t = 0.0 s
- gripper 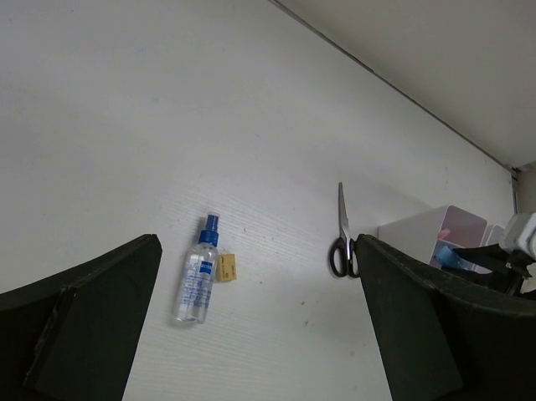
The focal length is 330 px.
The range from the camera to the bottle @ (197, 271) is 0.367 m.
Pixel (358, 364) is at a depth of 0.471 m.
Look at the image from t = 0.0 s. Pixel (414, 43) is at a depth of 0.616 m.
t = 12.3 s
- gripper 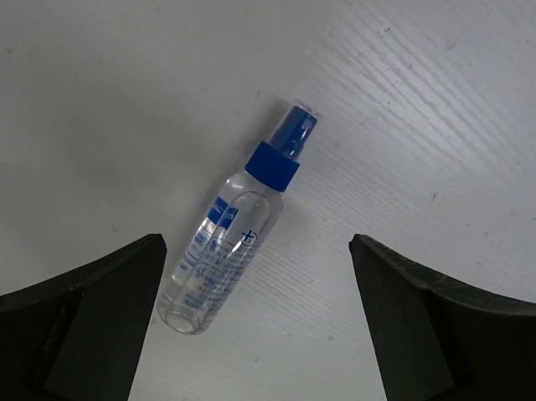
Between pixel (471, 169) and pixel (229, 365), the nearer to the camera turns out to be pixel (471, 169).
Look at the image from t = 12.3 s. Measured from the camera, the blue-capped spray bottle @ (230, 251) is 0.160 m away.
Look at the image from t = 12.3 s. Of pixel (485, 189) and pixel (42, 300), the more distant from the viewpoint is pixel (485, 189).
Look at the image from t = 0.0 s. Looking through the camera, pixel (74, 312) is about 0.086 m away.
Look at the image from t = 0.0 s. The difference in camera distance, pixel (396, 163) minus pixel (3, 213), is 0.314 m.
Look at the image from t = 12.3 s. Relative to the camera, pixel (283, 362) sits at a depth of 0.215 m.
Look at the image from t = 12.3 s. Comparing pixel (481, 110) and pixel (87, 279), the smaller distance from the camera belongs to pixel (87, 279).
